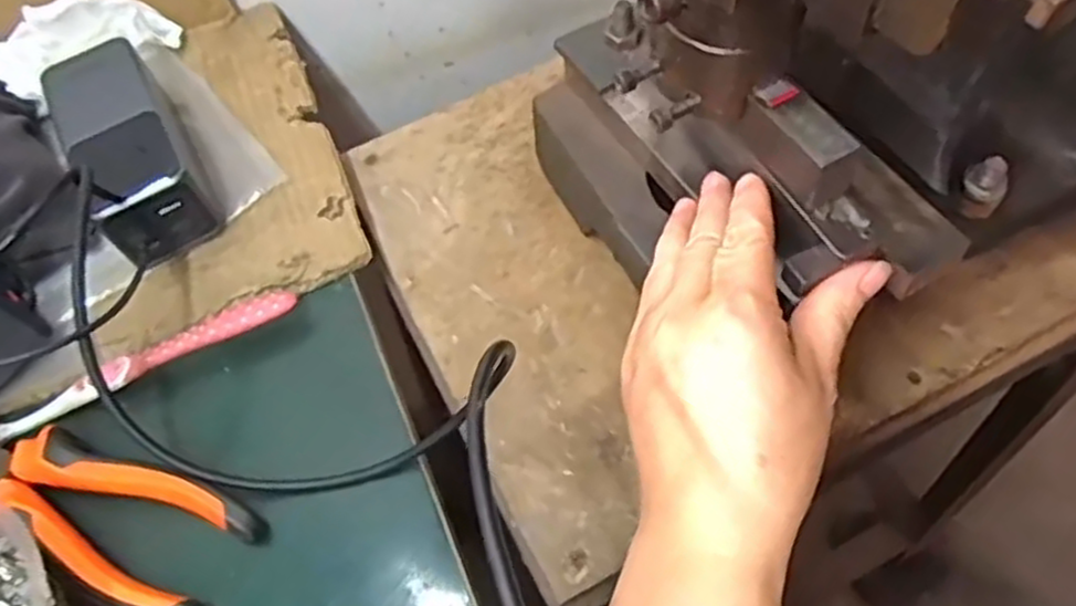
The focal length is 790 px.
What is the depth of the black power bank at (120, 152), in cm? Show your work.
Edges: (85, 51), (175, 253)
Real span ≈ 12.3 cm
Apparent span = √((175 − 85)² + (253 − 51)²) = 221 px
Depth = focal length × real span / apparent span = 790 × 12.3 / 221 = 44.0 cm
